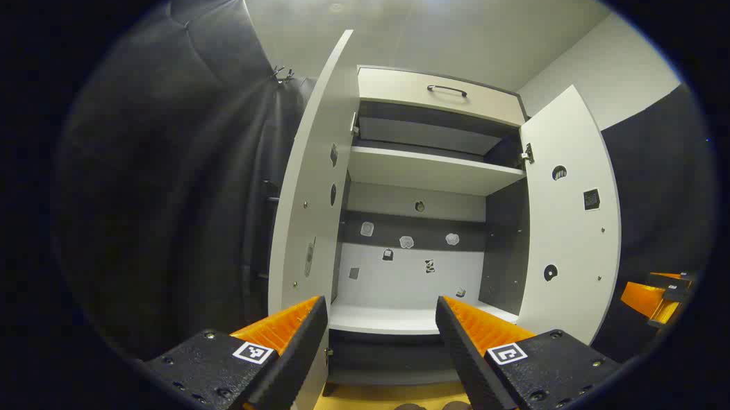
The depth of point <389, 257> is 0.68 m.
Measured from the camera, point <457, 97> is 0.52 m away.
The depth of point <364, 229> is 0.70 m.
